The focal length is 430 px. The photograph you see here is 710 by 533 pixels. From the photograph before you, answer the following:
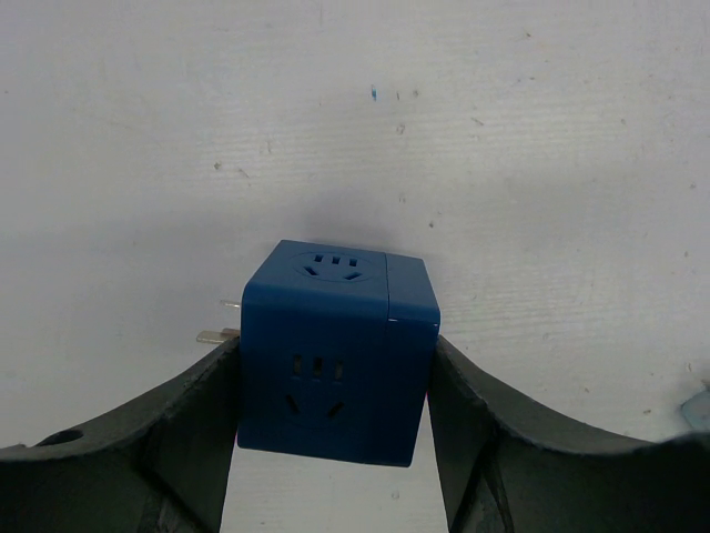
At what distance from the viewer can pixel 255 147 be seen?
0.195 m

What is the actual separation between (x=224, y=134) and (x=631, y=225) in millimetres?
190

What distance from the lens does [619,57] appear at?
183mm

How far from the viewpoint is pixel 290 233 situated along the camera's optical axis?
0.202 metres

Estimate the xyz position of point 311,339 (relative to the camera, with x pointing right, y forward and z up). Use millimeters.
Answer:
(-15, 125, -20)

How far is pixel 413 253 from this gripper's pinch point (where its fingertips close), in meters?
0.071

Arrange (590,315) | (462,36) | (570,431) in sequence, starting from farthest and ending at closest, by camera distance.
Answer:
1. (590,315)
2. (462,36)
3. (570,431)

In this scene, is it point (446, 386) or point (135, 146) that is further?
point (135, 146)

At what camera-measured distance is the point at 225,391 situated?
12.2cm

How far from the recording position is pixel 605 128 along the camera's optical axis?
189 millimetres

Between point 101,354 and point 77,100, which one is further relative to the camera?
point 101,354

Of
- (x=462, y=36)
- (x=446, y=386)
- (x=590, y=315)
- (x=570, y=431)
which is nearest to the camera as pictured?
(x=570, y=431)

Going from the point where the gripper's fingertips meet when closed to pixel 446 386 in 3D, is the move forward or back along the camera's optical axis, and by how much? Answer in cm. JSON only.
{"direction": "back", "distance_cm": 3.7}

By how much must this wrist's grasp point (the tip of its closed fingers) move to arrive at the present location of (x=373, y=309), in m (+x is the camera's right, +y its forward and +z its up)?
(0.011, -0.024, 0.013)

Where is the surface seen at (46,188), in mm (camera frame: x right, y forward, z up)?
(-149, 201, 39)

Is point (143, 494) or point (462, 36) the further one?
point (462, 36)

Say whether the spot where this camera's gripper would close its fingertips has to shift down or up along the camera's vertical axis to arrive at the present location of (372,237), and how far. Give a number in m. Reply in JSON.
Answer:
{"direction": "up", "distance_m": 0.040}

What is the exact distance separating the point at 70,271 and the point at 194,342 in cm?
6.9

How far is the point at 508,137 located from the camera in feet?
0.627

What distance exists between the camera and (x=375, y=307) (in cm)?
12.4

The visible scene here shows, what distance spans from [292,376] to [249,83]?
0.435 ft

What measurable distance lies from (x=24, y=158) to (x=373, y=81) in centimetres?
16.5

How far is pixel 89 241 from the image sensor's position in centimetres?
20.6

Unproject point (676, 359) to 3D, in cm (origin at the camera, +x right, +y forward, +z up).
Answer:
(15.3, 20.8, -4.3)

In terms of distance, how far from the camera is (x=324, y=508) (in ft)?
0.755

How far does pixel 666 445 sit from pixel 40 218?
24.9 cm

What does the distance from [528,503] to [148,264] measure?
19.7 centimetres
